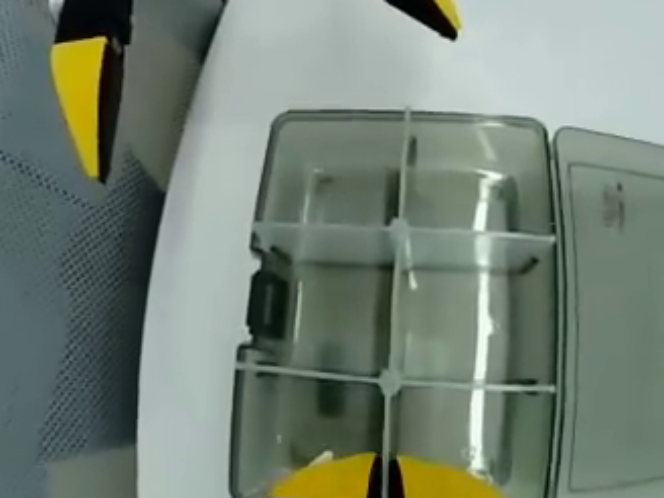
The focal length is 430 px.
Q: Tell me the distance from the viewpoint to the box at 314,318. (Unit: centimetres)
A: Around 19.8 centimetres.
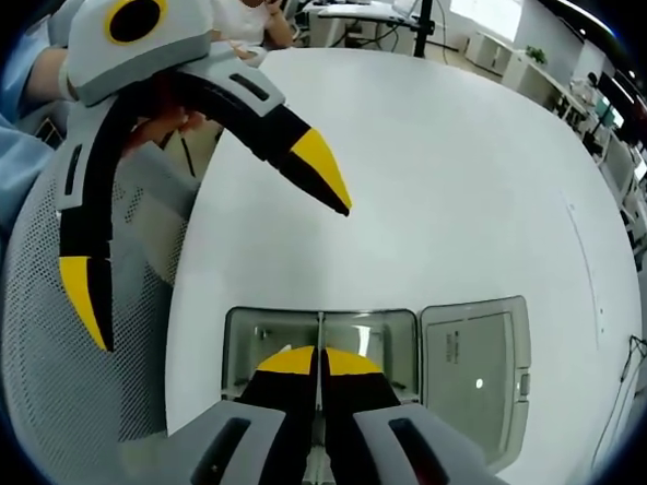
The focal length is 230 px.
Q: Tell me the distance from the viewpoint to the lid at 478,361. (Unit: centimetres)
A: Around 12.6 centimetres.
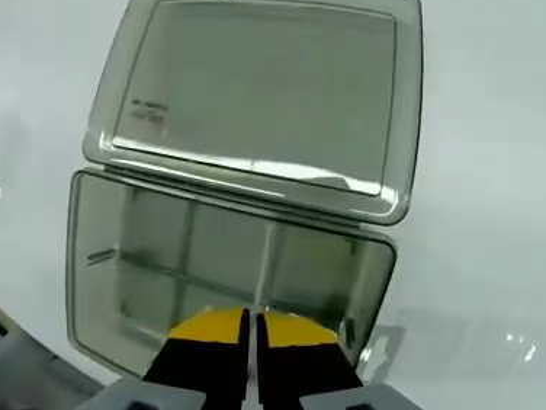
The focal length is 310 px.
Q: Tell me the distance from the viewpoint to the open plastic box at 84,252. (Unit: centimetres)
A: Around 15.3 centimetres.
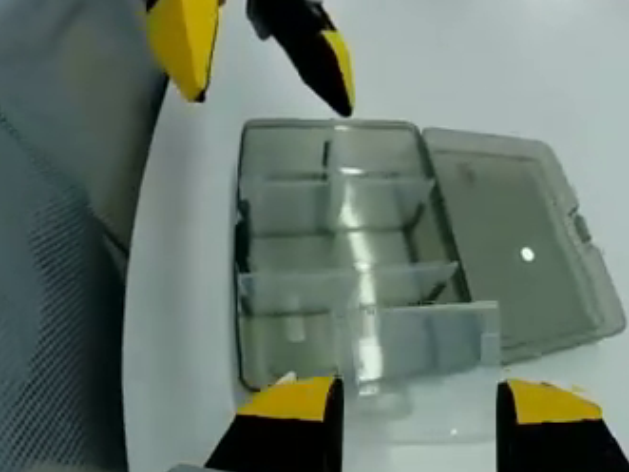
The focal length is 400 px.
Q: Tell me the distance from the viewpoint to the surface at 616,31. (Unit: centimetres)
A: Around 50.5 centimetres.
